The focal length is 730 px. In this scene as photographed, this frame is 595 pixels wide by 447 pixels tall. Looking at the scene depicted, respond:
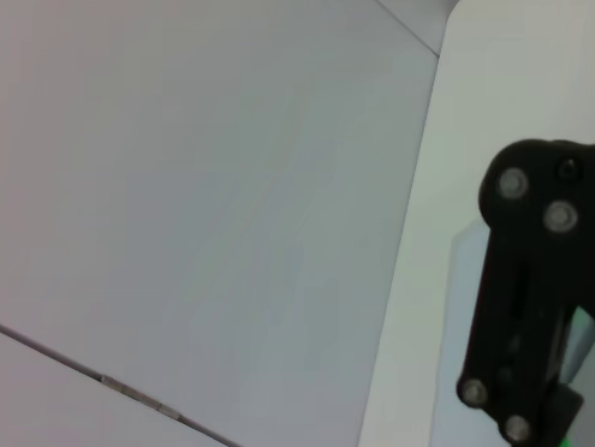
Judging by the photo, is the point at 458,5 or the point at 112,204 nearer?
the point at 112,204

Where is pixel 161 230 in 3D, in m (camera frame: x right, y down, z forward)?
(-0.079, 0.004, 0.427)

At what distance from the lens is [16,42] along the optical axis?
1.353 feet

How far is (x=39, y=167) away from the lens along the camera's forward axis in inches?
15.55

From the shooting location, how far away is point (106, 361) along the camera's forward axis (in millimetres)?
381

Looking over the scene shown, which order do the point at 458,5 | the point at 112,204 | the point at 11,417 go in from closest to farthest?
the point at 11,417 → the point at 112,204 → the point at 458,5

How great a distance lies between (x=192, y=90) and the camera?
0.479 meters

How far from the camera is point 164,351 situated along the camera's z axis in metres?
0.402

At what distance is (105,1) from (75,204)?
141 mm

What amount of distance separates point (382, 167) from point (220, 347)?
219mm

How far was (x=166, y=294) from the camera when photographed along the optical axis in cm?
41.4

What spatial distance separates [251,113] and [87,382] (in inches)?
8.60

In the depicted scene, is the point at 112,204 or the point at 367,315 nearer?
the point at 112,204

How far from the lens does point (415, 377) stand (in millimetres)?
452

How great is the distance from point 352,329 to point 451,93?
0.816ft

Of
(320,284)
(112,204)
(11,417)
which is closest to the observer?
(11,417)

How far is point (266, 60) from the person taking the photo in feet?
1.746

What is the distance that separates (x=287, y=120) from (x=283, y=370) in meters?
0.182

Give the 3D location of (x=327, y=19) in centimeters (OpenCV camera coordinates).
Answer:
(2.4, -16.5, 59.5)

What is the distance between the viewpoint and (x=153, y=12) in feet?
1.580

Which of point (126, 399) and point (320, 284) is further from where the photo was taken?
point (320, 284)

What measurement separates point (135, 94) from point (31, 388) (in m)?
0.187

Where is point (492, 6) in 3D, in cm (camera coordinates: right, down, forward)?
(17.4, -19.4, 65.9)
